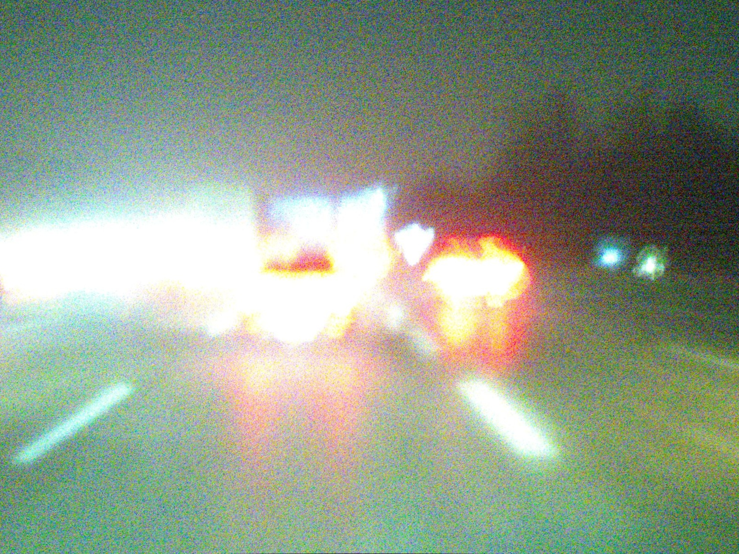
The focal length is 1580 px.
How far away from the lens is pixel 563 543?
823cm

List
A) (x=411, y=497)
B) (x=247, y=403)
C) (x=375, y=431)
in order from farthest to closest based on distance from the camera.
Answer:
(x=247, y=403), (x=375, y=431), (x=411, y=497)

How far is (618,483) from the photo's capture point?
33.3ft

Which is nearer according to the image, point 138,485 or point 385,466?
point 138,485

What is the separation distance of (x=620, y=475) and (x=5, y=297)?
19546mm

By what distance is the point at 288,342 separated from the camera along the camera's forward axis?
70.3 feet

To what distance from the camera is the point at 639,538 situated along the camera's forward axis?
839cm

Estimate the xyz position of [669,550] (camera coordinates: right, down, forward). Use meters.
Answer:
(1.51, 1.37, 8.00)

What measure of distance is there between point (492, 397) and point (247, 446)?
4.45 metres

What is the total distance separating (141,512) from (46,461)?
242 centimetres

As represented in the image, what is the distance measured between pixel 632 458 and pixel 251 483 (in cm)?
290

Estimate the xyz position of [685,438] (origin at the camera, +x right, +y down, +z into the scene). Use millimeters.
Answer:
(2591, 1316, 13022)

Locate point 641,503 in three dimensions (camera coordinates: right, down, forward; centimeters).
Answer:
(164, 136, 960)

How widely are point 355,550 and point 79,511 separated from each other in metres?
2.00

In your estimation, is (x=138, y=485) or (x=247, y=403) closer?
(x=138, y=485)

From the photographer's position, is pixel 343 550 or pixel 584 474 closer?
pixel 343 550

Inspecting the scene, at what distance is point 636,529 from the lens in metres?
8.66

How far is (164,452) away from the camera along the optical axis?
1171cm

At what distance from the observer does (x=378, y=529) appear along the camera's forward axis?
8.51m

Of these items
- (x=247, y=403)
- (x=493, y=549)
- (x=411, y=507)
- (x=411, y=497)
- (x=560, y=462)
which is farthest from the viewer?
(x=247, y=403)

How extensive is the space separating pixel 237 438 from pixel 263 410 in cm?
210

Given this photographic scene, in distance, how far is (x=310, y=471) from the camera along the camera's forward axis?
35.3 ft

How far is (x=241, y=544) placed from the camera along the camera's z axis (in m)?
8.19
